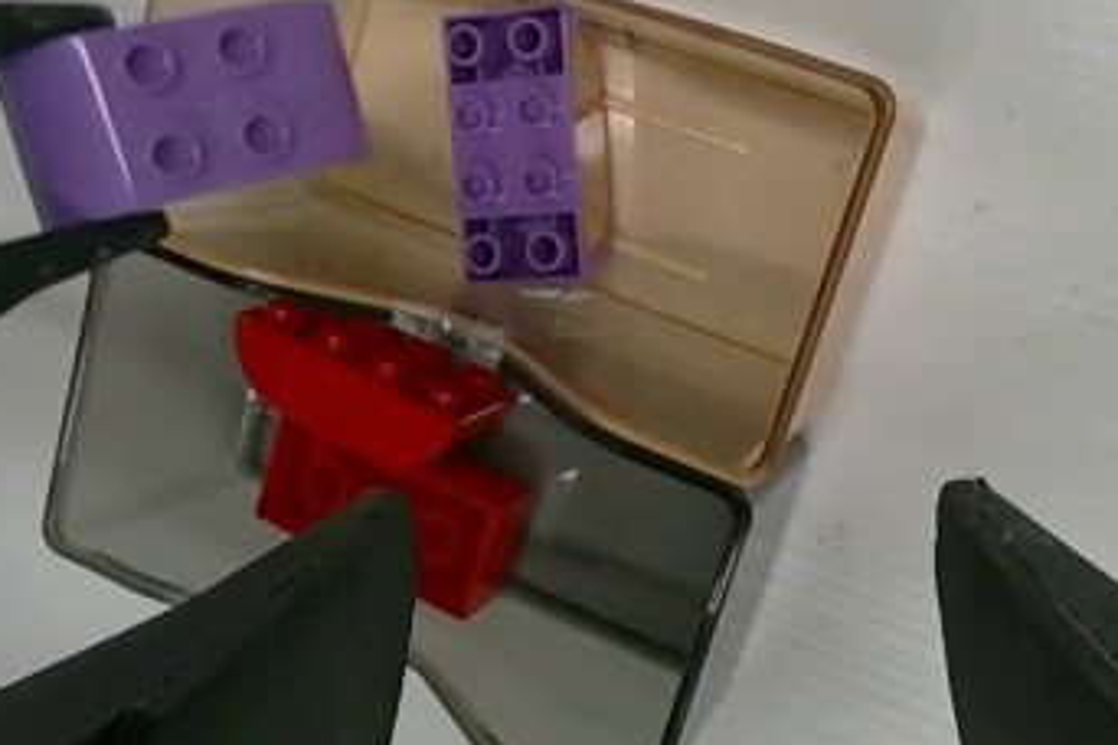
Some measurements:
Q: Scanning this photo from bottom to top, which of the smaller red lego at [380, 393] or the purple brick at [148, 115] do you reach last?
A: the purple brick
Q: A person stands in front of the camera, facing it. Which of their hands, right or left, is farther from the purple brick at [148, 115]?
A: left
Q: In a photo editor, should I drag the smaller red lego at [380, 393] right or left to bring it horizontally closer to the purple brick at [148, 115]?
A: left
